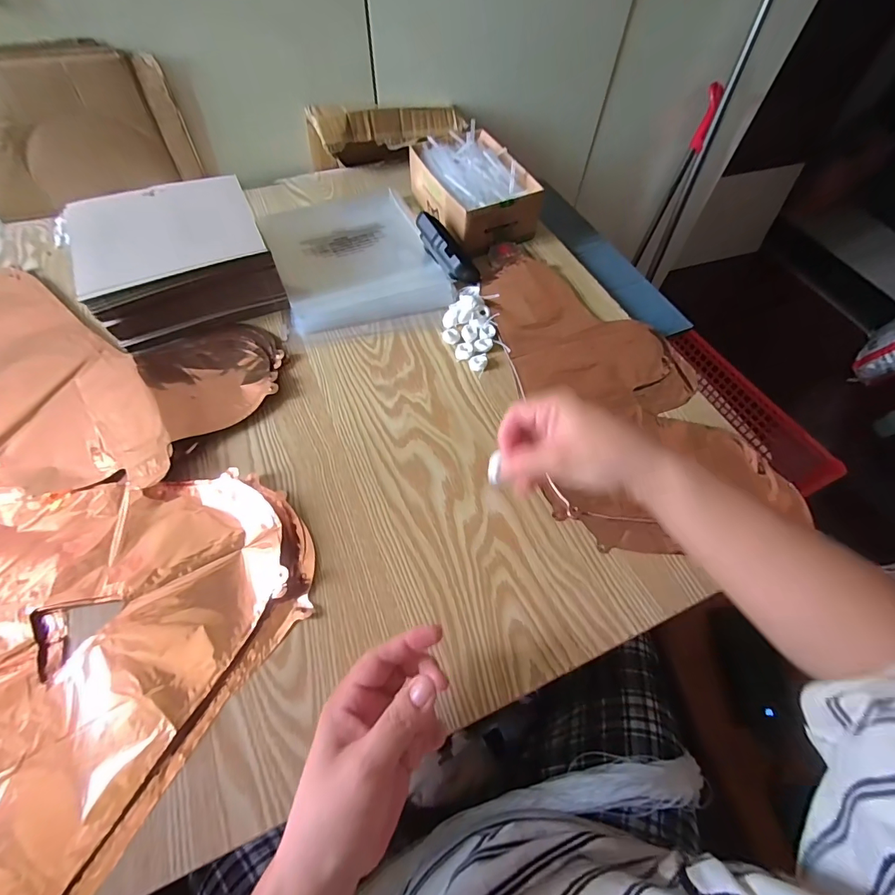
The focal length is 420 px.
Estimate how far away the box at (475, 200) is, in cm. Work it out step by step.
Endpoints: (424, 141), (524, 241)
Real size ≈ 20.8 cm
Size in pixels = √((524 − 424)² + (241 − 141)²) = 141 px
Distance = focal length × real size ÷ size in pixels = 420 × 20.8 ÷ 141 = 62.0 cm
